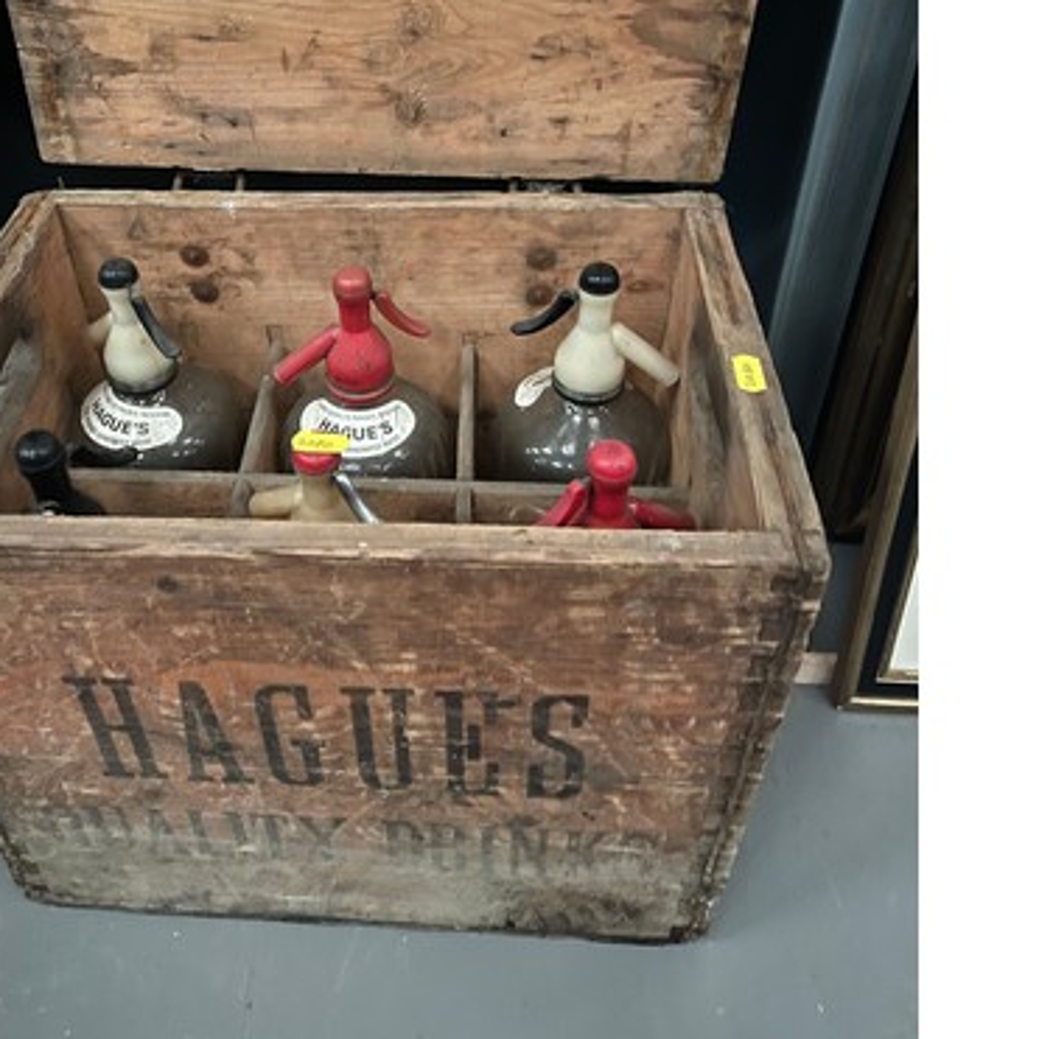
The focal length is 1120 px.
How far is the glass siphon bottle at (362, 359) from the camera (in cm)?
95.8
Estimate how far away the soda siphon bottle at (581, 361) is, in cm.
95.7
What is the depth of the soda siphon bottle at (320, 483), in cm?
80.6
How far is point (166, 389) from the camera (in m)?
1.00
